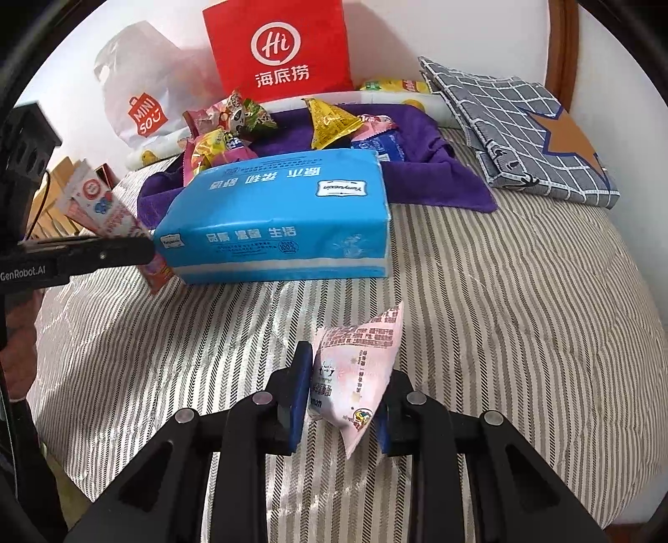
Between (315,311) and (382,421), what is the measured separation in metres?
0.093

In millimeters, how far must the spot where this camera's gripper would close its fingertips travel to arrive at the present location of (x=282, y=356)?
37

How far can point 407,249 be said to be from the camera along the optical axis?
0.600ft

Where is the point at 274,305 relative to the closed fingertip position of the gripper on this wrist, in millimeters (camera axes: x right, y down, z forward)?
(-43, -23, 36)

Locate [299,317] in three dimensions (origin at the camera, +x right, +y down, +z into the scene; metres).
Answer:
(-0.024, 0.021, 0.158)

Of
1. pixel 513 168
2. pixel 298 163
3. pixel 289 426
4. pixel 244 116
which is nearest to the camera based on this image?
pixel 289 426

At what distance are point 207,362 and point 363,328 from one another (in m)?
0.111

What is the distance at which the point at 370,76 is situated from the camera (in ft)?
1.270

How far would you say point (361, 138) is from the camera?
24.5 cm

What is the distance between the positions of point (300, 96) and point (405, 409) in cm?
42.3

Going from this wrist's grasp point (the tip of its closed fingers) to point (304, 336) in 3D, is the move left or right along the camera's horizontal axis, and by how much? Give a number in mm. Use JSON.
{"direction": "left", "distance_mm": 21}

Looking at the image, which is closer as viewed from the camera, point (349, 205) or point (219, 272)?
point (349, 205)

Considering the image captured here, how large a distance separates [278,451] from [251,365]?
0.270 ft

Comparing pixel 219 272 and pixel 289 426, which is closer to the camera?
pixel 289 426

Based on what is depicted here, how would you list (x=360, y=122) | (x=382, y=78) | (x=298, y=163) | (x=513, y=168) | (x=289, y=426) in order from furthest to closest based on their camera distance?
(x=382, y=78), (x=360, y=122), (x=513, y=168), (x=298, y=163), (x=289, y=426)

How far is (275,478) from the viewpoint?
0.103 metres

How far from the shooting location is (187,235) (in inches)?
5.34

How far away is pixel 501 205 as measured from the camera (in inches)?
8.27

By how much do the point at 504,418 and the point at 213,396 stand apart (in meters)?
0.148

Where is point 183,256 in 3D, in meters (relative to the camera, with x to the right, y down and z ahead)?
(-0.104, -0.019, 0.151)

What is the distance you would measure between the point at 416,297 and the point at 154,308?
20.1 cm

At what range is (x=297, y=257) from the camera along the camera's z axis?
15.1 centimetres

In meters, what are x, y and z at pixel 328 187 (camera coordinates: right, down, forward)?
(-0.006, -0.054, 0.137)

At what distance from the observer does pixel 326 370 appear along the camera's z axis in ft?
0.314

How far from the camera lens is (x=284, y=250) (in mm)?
145

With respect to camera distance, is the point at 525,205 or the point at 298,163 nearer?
the point at 298,163

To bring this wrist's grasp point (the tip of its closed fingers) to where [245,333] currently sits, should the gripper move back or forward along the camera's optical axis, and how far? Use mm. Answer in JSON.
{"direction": "forward", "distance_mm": 25}
